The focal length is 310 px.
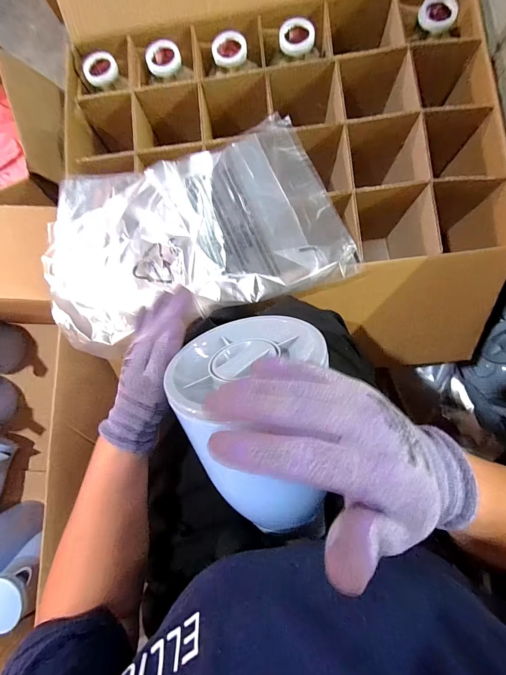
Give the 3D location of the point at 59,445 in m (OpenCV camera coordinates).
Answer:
(-0.339, 0.188, 0.546)

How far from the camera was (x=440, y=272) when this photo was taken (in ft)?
1.556

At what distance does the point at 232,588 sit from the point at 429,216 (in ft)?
1.722

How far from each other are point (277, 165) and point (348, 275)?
0.682 feet

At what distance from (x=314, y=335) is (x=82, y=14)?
2.274ft

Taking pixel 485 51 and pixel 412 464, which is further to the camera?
pixel 485 51

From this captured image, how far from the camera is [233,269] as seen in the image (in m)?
0.482

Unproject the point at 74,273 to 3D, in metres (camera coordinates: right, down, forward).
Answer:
(-0.284, -0.101, 0.497)

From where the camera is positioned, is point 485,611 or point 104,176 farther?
point 104,176

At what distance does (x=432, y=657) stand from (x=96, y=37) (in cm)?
87.5

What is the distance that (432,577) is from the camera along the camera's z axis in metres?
0.220

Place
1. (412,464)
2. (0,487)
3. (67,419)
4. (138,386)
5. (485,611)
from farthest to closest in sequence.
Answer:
(0,487), (67,419), (138,386), (485,611), (412,464)

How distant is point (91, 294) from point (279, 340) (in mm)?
355

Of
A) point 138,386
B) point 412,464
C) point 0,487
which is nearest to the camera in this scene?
point 412,464

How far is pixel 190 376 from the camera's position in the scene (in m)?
0.270

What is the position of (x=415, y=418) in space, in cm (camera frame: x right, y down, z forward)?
(37.6, 18.7, 72.2)

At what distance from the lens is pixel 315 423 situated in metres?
0.178

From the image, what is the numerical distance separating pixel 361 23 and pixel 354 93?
0.126 metres

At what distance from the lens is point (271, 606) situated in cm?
20.4

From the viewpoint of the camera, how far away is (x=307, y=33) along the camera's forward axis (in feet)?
1.715

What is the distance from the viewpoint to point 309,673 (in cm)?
17.1

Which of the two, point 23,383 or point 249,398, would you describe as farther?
point 23,383

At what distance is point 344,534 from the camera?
0.140m
